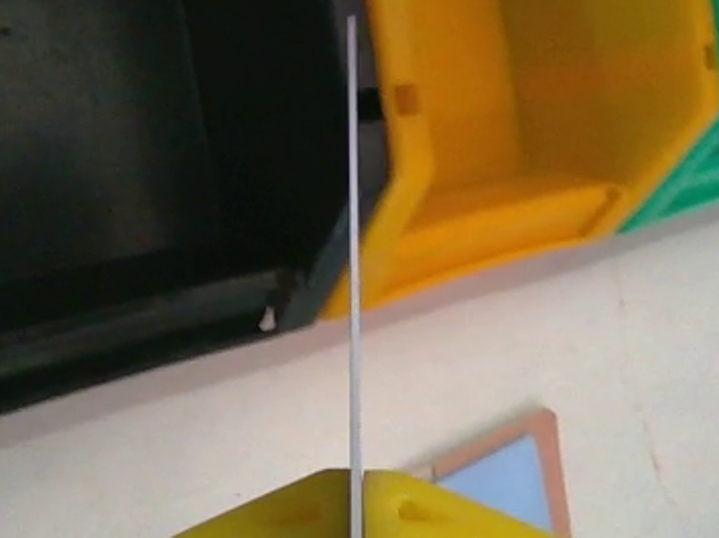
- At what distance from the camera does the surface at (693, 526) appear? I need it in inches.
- 15 in
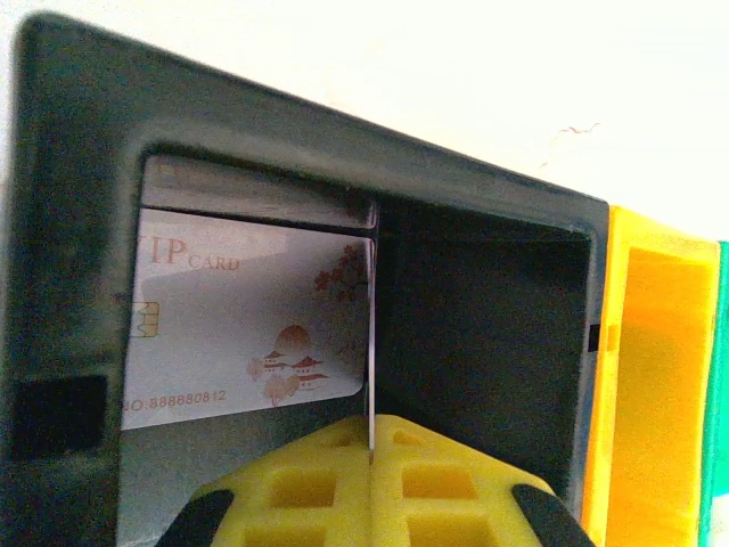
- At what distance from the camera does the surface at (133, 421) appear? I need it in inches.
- 4 in
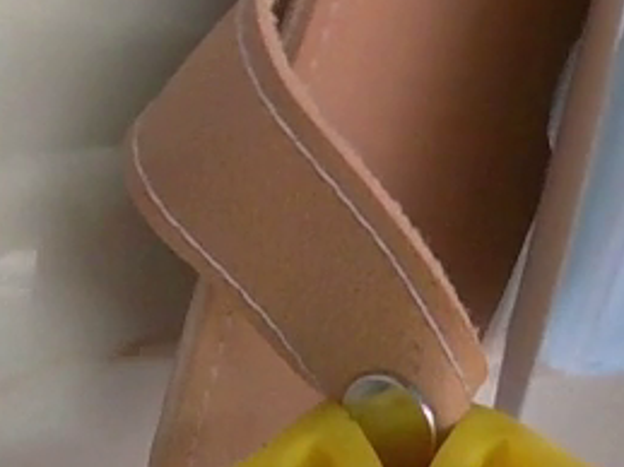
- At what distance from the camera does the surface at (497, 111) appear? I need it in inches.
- 5 in
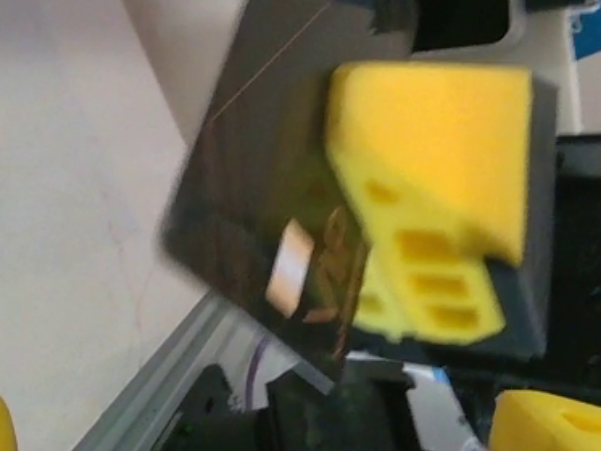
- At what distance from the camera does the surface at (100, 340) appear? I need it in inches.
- 15 in
